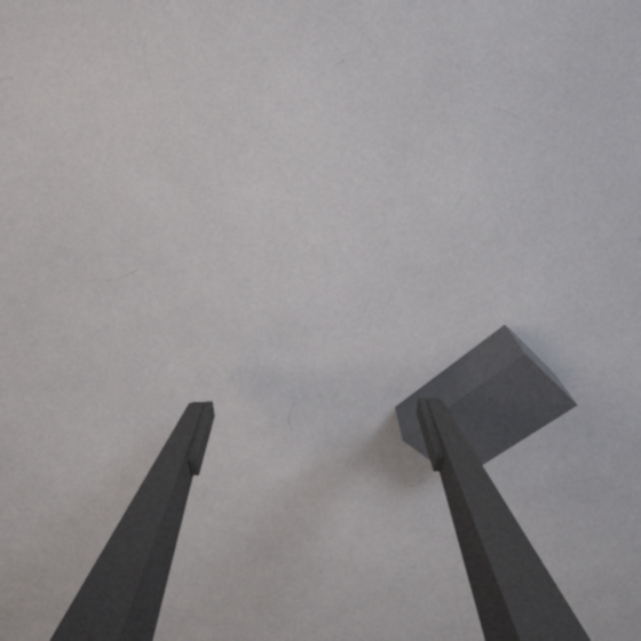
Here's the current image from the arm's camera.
Question: I need to know which of the block at column 491, row 396 and the spot at column 9, row 459 is farther from the camera. Tell me briefly.
Answer: Looks like the spot at column 9, row 459.

Question: Is it the case that the spot at column 260, row 230 lies farther from the camera than the spot at column 151, row 33?
Answer: Yes.

Question: How far from the camera would you say the spot at column 490, row 245 is? Tell me briefly.
Answer: Somewhere near 5.3 inches.

Question: Checking: how far is the spot at column 619, row 33 from my camera right now? Tell me briefly.
Answer: About 4.2 inches from the camera.

Question: Depth reading at the spot at column 593, row 384? Tell me briefly.
Answer: Around 6.4 inches.

Question: Report the depth value at the spot at column 248, row 297. Tell me briefly.
Answer: Its depth is about 5.6 inches.

Question: Distance from the spot at column 593, row 384 to the spot at column 490, row 245? Tell me briefly.
Answer: They're about 2.7 inches apart.

Question: how far the block at column 491, row 396 from the spot at column 9, row 459
Tell me briefly.
Answer: Close to 7.0 inches.

